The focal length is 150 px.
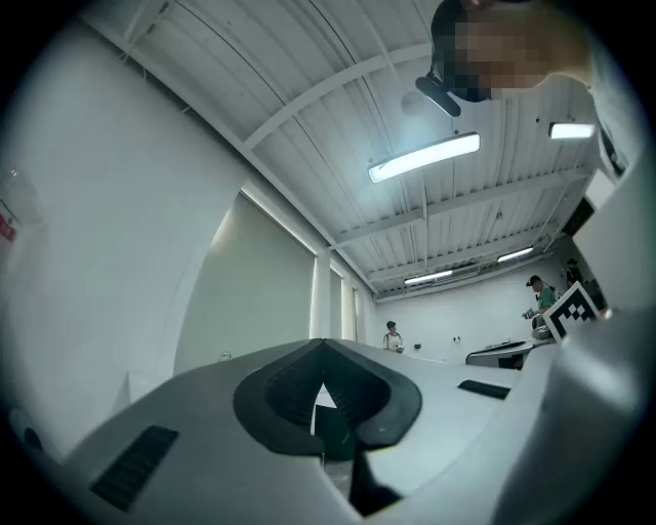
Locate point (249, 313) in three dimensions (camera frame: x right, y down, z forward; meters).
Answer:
(-0.722, 0.470, 1.311)

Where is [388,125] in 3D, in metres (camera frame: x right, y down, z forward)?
(0.618, -1.377, 1.182)

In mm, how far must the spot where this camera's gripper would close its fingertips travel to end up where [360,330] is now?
3767

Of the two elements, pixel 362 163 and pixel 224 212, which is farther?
pixel 362 163

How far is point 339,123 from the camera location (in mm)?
1211

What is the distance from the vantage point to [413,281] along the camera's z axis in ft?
11.64

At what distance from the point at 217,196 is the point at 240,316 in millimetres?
1067

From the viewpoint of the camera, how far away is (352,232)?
8.470 ft

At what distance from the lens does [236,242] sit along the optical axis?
1368 mm

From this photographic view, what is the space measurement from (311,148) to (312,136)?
4.95 inches

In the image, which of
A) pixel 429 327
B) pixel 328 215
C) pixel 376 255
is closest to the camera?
pixel 328 215

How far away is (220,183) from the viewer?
3.746ft

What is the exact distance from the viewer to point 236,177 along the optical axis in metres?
1.30

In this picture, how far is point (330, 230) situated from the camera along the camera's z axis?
2.59 metres

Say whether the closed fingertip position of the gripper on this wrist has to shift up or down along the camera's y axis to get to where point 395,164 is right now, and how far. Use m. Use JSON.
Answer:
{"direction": "up", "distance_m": 0.988}

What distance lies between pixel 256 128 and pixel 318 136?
2.110 feet

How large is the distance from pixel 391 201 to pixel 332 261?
1.44 metres

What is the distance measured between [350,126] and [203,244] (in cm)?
168.8

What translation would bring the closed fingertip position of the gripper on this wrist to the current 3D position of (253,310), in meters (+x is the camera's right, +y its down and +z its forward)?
(-0.710, 0.400, 1.250)

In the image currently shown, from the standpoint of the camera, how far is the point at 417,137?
1241mm

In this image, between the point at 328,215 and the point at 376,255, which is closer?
the point at 328,215

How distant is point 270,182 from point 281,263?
1027mm

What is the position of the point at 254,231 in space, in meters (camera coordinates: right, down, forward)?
(-0.806, -0.352, 1.606)

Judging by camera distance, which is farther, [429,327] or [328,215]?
[429,327]

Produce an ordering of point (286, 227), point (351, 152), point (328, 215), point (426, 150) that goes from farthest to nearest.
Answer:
point (328, 215)
point (286, 227)
point (351, 152)
point (426, 150)

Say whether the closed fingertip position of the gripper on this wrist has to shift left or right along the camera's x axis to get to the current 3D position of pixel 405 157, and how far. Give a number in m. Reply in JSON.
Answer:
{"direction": "right", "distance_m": 0.714}

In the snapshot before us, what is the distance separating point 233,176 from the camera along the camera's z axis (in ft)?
4.17
